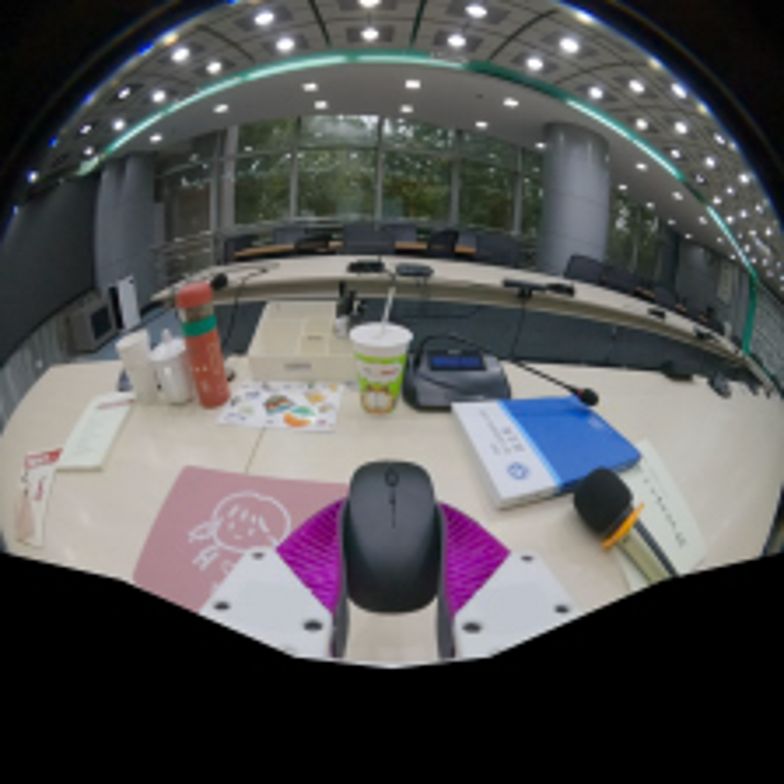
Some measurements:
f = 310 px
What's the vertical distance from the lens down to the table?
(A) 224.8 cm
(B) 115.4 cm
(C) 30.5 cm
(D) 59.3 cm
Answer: (C) 30.5 cm
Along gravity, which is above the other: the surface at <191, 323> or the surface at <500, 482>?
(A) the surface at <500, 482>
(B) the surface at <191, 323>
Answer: (B) the surface at <191, 323>
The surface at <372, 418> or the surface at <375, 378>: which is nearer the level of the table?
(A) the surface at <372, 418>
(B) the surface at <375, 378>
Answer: (A) the surface at <372, 418>
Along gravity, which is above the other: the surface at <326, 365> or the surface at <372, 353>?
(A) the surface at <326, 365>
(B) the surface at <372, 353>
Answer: (B) the surface at <372, 353>
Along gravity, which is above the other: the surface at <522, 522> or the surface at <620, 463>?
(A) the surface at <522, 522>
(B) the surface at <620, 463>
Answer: (B) the surface at <620, 463>
